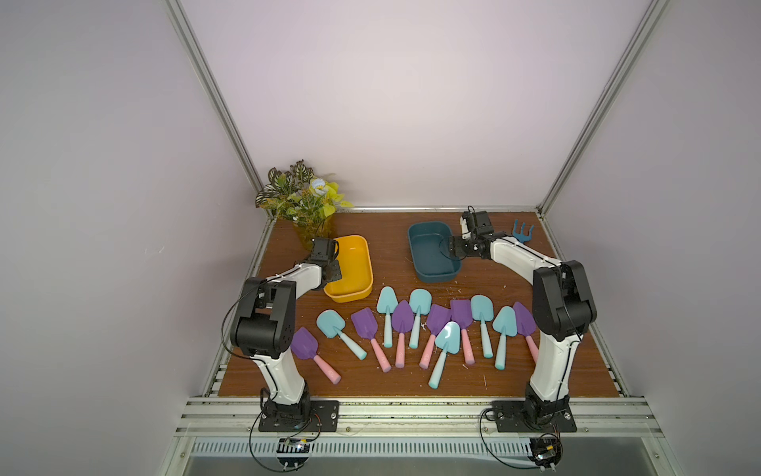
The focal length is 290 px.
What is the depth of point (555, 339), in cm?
55.0
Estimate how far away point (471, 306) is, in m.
0.938
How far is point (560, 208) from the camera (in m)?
1.174
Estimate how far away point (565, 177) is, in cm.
109.6
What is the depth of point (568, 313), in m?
0.531
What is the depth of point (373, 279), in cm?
93.8
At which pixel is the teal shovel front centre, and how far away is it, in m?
(449, 331), 0.883 m
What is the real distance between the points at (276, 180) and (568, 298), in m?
0.917
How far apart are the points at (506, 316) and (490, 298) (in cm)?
7.2
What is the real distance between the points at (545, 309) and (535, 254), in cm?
12.7
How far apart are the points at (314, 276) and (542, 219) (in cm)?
100.1
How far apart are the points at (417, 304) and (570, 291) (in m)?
0.474
